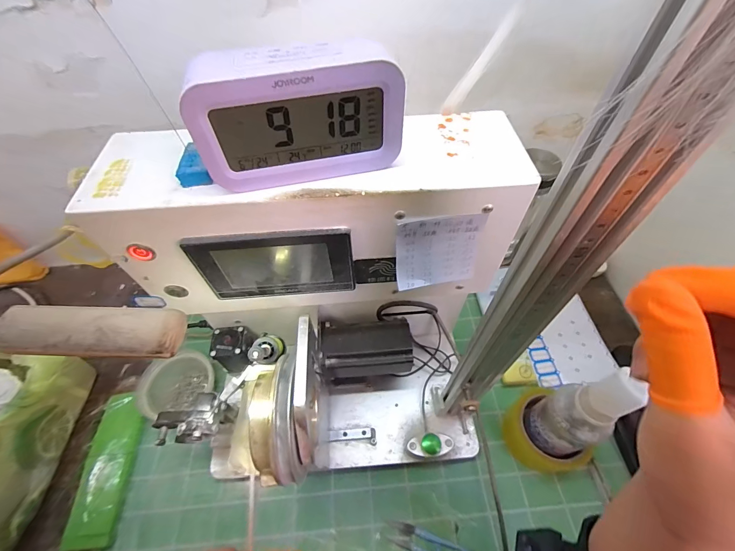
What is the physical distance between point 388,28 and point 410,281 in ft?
1.008

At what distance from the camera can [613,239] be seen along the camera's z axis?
168mm

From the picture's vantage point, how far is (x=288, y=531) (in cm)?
40.3

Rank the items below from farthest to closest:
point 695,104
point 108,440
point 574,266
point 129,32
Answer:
point 108,440, point 129,32, point 574,266, point 695,104

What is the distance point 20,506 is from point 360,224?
527 mm

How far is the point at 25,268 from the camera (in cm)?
58.8

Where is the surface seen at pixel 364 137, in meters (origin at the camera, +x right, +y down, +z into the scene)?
(-0.002, -0.098, 0.237)

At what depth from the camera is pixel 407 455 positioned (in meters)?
0.428

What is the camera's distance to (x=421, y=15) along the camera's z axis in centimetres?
38.4

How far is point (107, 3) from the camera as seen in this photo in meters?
0.360

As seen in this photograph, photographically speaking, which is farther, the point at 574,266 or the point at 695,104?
the point at 574,266

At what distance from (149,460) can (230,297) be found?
296 millimetres

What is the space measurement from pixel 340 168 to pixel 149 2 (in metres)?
0.318

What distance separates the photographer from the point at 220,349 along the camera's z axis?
0.429 m

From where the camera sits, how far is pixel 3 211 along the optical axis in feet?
2.050

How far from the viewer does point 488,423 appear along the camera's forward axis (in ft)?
1.529

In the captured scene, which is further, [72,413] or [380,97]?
[72,413]

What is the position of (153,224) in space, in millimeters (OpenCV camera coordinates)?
(-166, -39, 259)

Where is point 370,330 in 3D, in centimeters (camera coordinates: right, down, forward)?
(0.4, 7.0, 42.8)

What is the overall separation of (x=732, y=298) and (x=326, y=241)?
231 millimetres

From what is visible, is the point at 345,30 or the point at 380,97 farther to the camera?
the point at 345,30

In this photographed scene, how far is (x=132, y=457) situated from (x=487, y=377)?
46.5cm

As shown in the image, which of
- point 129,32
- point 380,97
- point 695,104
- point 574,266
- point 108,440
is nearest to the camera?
point 695,104
